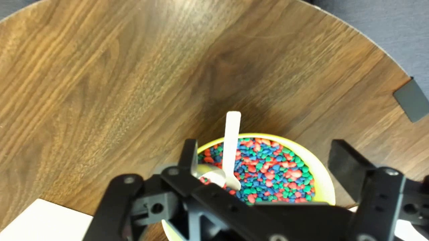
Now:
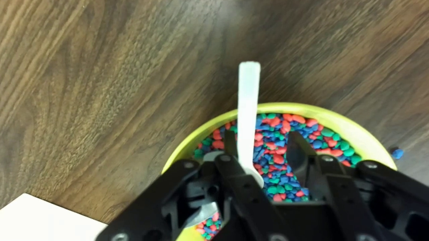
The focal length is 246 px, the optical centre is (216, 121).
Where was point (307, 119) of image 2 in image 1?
[271, 142]
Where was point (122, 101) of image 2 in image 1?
[129, 124]
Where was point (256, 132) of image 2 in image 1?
[237, 150]
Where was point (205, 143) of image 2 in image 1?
[198, 158]
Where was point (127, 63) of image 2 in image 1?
[135, 95]
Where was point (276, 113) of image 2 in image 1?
[250, 137]
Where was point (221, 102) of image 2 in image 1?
[208, 125]
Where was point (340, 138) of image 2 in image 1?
[294, 154]
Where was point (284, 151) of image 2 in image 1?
[256, 163]
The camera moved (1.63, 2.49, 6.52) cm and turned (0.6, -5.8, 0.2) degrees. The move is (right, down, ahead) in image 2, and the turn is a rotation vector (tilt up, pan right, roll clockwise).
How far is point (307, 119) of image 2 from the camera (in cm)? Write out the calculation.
Match in image 1: (271, 142)
Lens distortion: small
With the camera's turn undone = (271, 142) rotated by (-0.6, 5.8, -0.2) degrees = (298, 145)
Parallax in y = 145 - 119 = 26 px
Pixels from centre = 145 - 121 = 24 px
Depth = (focal length * move down - pixels from centre * move ahead) / parallax = (246 * 2.49 - 24 * 6.52) / 26 = (612.54 - 156.48) / 26 = 456.06 / 26 = 17.5 cm
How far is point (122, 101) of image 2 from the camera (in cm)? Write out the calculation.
Match in image 1: (129, 124)
Lens distortion: small
With the camera's turn undone = (129, 124) rotated by (-0.6, 5.8, -0.2) degrees = (156, 127)
Parallax in x = 156 - 122 = 34 px
Pixels from centre = 156 - 216 = -60 px
Depth = (focal length * move right - pixels from centre * move ahead) / parallax = (246 * 1.63 - (-60) * 6.52) / 34 = (400.98 - (-391.2)) / 34 = 792.18 / 34 = 23.3 cm
